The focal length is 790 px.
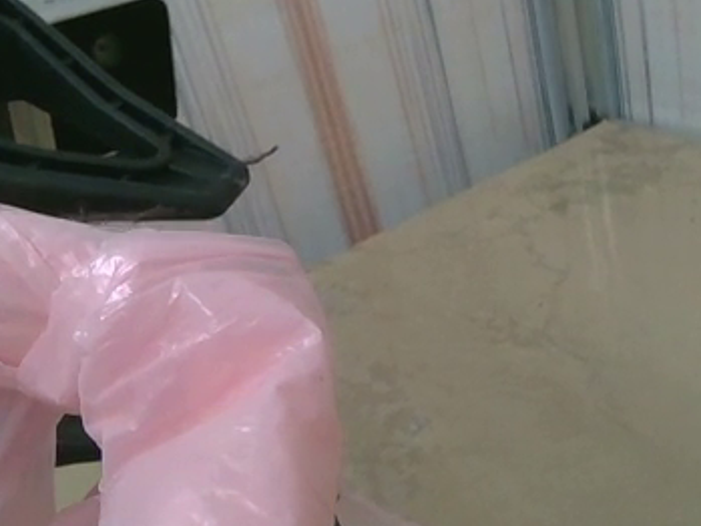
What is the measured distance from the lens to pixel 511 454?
417 mm

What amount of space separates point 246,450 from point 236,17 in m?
0.602

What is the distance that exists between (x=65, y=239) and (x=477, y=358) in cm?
42.3

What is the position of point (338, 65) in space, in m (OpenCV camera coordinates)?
(-0.012, -0.171, 0.683)

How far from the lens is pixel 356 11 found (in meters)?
0.674

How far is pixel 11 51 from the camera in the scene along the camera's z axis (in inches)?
5.79

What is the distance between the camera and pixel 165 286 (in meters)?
0.082

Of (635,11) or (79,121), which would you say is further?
(635,11)

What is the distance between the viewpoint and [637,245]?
555 mm

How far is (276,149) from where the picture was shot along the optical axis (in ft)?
2.226

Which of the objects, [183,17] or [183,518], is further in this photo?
[183,17]

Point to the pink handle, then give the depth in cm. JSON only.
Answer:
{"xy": [203, 426], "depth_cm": 7.5}

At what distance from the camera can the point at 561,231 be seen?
595 mm

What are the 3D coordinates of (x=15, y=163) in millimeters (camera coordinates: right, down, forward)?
(-53, -16, 119)

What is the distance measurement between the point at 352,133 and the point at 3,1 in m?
0.568

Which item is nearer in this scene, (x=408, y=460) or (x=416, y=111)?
(x=408, y=460)

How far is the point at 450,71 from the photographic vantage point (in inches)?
28.97

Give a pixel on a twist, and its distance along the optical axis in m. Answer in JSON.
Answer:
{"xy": [55, 342], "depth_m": 0.084}

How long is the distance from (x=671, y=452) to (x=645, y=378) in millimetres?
55
